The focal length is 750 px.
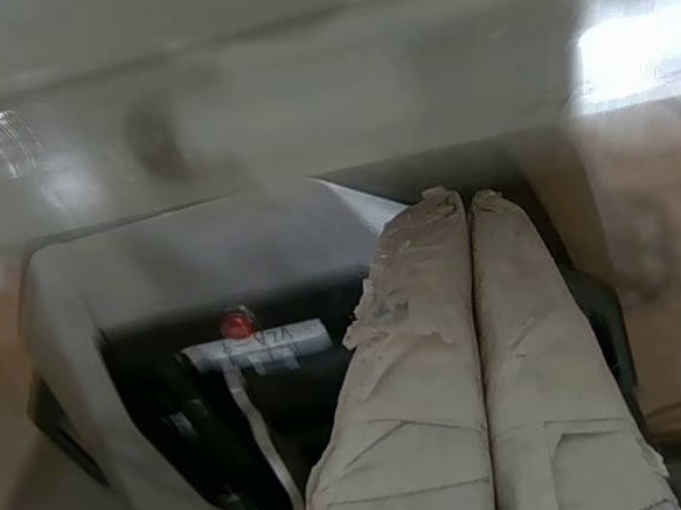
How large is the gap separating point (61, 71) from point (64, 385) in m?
0.51

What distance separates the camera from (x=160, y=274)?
62.1 cm

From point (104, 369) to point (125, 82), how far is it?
18.56 inches

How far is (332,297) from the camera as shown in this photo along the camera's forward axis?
602mm

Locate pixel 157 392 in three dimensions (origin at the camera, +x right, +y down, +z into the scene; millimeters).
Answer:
(-168, 128, 716)

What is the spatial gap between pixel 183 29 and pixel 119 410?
1.782ft

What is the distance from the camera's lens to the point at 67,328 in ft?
2.23

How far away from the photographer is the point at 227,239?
1.913ft

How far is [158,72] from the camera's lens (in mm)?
286

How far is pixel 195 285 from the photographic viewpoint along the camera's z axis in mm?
625

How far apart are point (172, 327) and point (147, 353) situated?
4.5cm

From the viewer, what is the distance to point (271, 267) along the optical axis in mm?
594

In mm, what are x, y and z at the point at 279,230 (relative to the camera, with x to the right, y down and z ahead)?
(-43, -18, 568)

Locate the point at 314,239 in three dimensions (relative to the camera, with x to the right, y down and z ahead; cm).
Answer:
(-1.7, -1.1, 56.6)

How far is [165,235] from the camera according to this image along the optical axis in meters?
0.59

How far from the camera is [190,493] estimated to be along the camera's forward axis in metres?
0.81
